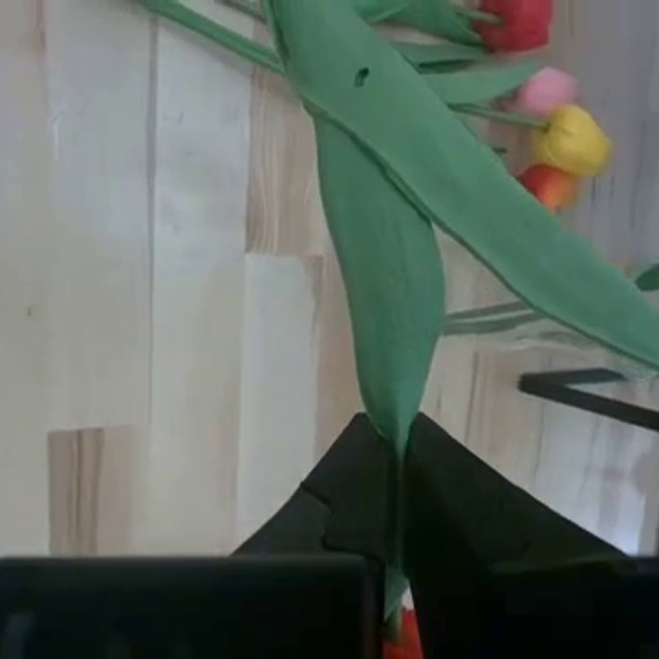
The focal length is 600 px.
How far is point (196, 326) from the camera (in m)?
0.28
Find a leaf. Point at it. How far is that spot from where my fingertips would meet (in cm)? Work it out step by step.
Where the fingertips would meet: at (389, 434), depth ≈ 10.9 cm
Leaf: at (359, 88), depth ≈ 9.1 cm
Ahead = object depth − fingertip depth = 9.1 − 10.9 = -1.8 cm
Right of the fingertips ≈ -0.6 cm
Down from the fingertips ≈ -5.6 cm
Straight-line distance = √(ahead² + right² + down²) = √((-1.8)² + (-0.6)² + (-5.6)²) = 5.9 cm
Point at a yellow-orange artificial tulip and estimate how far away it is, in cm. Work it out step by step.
Position in the image: (572, 143)
Edges: (542, 128), (609, 151)
Span in the image = √((609 − 542)² + (151 − 128)²) = 71 px
Actual span ≈ 4.1 cm
Distance = focal length × actual span / span in the image = 600 × 4.1 / 71 = 34.6 cm
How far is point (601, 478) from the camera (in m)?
0.47
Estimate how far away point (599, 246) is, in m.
0.42
